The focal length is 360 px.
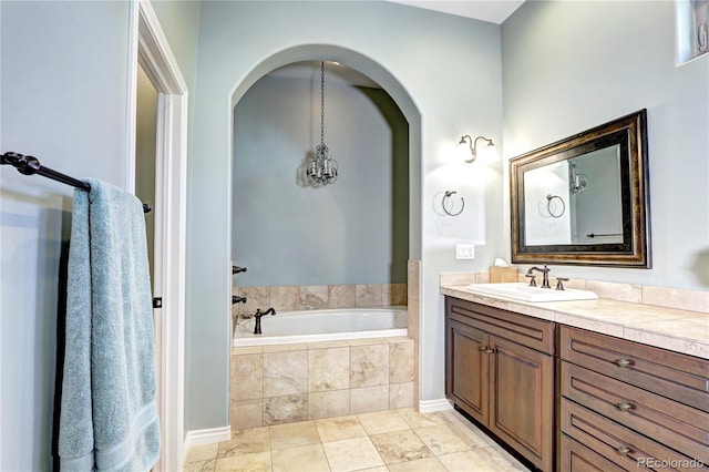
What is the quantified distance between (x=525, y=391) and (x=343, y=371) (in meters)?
1.14

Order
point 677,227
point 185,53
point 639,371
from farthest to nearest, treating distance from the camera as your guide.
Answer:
point 185,53 > point 677,227 > point 639,371

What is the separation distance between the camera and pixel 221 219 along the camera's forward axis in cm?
222

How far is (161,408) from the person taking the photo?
1818mm

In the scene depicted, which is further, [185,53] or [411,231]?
[411,231]

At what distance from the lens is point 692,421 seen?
1153 mm

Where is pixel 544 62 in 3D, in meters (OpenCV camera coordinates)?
(1.28, -1.17, 2.46)

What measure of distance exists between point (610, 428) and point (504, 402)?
64cm

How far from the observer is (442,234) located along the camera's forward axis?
8.61 ft

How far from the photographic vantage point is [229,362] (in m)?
2.27

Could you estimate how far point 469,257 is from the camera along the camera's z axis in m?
2.68

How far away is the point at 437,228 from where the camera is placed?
261 cm

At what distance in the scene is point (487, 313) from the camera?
214 centimetres

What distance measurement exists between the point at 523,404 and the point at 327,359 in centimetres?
120

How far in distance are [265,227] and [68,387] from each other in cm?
288

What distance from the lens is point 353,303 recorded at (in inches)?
146

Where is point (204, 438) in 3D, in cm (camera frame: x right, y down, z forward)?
(-90, 121, 217)

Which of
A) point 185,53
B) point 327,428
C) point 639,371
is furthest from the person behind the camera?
point 327,428

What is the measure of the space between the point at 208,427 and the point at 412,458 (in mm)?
1215

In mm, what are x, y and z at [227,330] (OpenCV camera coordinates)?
(-778, 581, 2232)

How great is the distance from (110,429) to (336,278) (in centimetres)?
299

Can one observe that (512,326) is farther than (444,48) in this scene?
No

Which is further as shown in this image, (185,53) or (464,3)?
(464,3)
